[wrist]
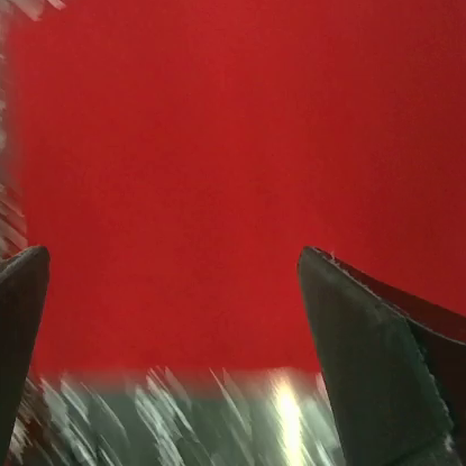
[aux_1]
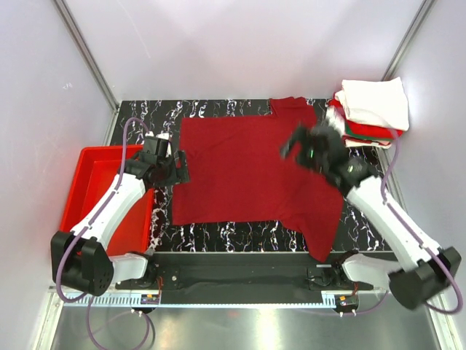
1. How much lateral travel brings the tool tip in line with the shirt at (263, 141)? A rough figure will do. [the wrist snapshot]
0.08 metres to the right
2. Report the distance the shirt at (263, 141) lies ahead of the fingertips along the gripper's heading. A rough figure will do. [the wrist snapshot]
0.20 metres
